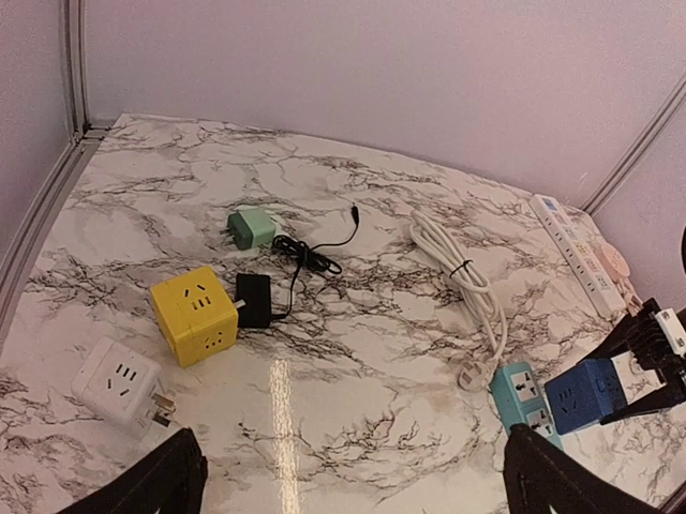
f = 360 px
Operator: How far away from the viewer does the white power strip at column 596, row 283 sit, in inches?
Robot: Approximately 22.5 inches.
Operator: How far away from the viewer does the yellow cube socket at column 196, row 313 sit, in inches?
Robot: Approximately 10.8 inches.
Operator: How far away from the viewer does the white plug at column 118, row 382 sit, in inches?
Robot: Approximately 8.5 inches.
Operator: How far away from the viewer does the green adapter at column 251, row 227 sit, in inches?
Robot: Approximately 15.4 inches.
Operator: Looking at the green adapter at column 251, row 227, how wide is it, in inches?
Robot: The green adapter at column 251, row 227: about 2.0 inches.
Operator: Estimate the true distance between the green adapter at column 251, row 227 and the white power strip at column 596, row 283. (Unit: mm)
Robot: Estimated: 604 millimeters.
